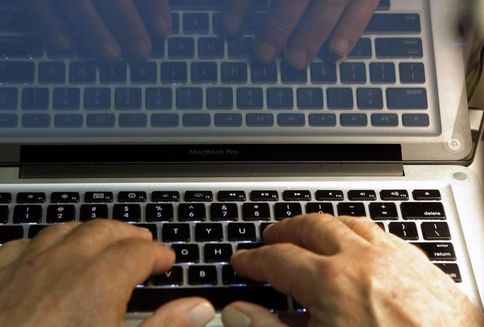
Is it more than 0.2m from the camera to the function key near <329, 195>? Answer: yep
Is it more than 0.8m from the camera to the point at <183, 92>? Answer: nope
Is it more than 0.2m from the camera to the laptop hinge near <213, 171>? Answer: yep
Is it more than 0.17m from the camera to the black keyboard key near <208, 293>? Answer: yep
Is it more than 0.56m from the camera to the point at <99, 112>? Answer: nope
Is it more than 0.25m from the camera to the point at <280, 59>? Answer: yep
